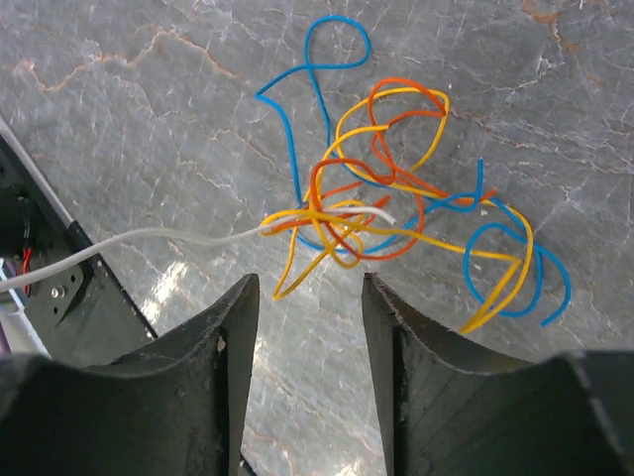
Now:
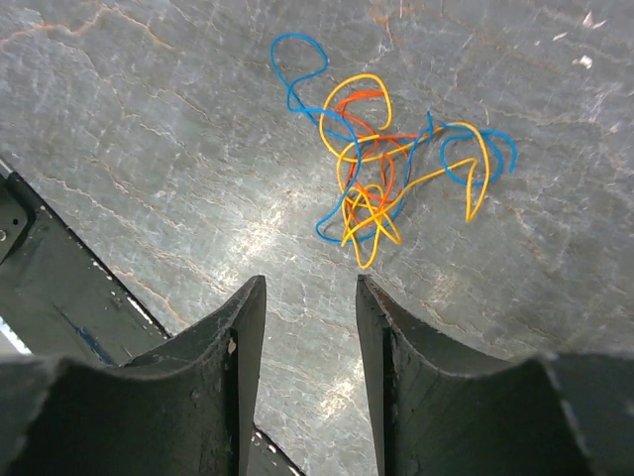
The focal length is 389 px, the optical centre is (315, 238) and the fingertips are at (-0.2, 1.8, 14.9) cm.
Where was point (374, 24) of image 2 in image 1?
[531, 24]
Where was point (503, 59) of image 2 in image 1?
out of view
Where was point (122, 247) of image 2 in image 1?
[176, 319]
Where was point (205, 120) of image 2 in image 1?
[273, 170]
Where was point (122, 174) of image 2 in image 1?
[177, 232]
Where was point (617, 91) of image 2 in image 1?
out of view
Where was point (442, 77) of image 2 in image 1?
out of view
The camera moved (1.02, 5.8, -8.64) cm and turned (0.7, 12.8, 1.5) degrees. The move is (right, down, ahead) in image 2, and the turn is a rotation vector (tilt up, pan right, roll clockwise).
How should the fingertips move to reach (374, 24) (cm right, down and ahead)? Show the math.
Match in image 1: (531, 24)
Lens distortion: small
Without the rotation = (531, 24) rotated by (-0.7, -12.8, -1.5) degrees = (423, 45)
Parallax in x = 423 - 374 = 49 px
Pixels from centre = 423 - 315 = 108 px
Depth = (focal length * move right - pixels from centre * move ahead) / parallax = (389 * 1.02 - 108 * (-8.64)) / 49 = (396.78 - (-933.12)) / 49 = 1329.9 / 49 = 27.1 cm
Right of the camera: about 4.2 cm
Down from the camera: about -15.1 cm
Offset = (right, down, depth) - fingertips = (4.2, -15.1, 27.1) - (-0.2, 1.8, 14.9) = (4.4, -16.9, 12.2) cm
If I closed now, would that point be between the fingertips? no
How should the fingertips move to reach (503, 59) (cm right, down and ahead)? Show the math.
Match in image 1: out of view, so can't triangulate
Estimated depth: about 25.4 cm
Right of the camera: about 12.5 cm
Down from the camera: about -11.8 cm
Offset = (right, down, depth) - fingertips = (12.5, -11.8, 25.4) - (-0.2, 1.8, 14.9) = (12.7, -13.6, 10.5) cm
If I closed now, would that point be between the fingertips? no
